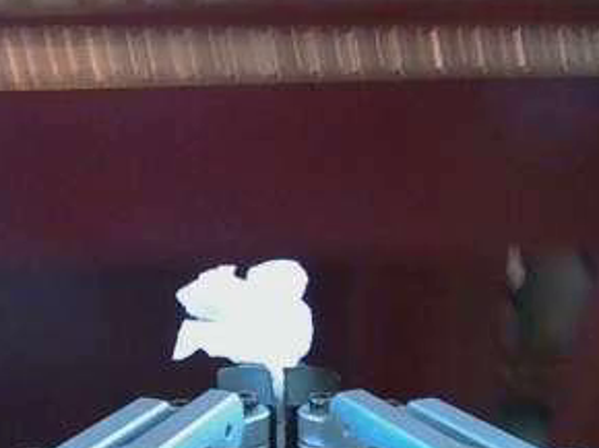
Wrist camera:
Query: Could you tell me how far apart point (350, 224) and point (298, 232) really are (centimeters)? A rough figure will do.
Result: Around 3 cm, point to point.
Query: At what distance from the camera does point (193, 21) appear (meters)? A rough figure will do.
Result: Point (193, 21) sits about 0.41 m away.
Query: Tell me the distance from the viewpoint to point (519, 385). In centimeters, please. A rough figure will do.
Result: Point (519, 385) sits about 135 cm away.
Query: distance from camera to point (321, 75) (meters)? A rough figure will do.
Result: Looks like 0.43 m.
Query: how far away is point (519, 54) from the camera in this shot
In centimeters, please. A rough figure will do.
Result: 43 cm.
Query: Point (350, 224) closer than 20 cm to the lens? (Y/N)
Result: N.
